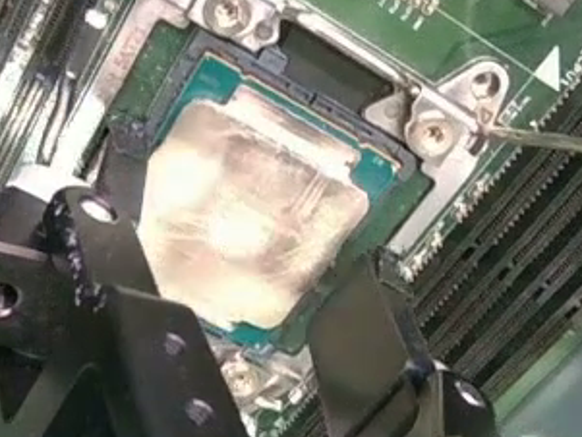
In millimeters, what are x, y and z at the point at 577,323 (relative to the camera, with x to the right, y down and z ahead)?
(65, 25, 185)

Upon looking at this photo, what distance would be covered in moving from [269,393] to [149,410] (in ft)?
0.37

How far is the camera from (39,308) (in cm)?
9.9

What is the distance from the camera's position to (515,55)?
6.07 inches

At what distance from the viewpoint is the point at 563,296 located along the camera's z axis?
18.0cm

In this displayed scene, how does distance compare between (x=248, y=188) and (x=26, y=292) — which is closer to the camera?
(x=26, y=292)

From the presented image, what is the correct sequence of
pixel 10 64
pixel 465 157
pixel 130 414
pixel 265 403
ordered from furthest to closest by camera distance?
pixel 265 403, pixel 465 157, pixel 10 64, pixel 130 414

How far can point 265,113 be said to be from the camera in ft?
0.48

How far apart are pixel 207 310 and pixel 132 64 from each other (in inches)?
2.12

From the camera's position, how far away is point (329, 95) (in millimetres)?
152

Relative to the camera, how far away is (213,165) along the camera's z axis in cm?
14.9

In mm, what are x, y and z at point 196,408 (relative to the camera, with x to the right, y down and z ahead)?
(-10, 20, 78)

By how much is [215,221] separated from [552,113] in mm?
70

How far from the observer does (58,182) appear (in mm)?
124

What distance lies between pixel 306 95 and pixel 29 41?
0.05 metres

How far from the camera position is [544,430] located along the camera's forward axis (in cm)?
18.8

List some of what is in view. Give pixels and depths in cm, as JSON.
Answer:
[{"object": "cpu", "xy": [246, 207], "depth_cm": 15.4}]

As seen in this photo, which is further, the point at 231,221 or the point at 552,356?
the point at 552,356
